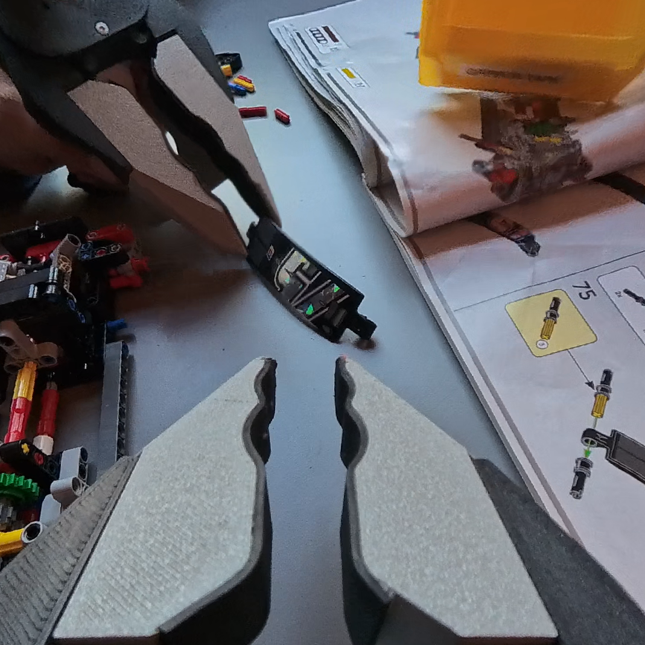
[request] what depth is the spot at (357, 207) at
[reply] 28.9 centimeters from the camera.
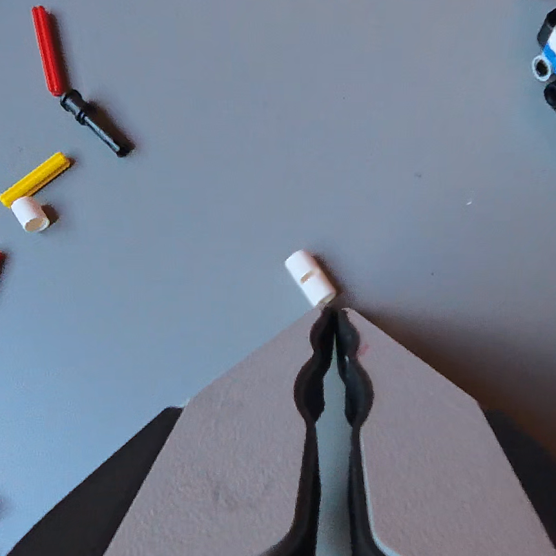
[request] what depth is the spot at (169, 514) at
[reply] 7.3 centimeters from the camera.
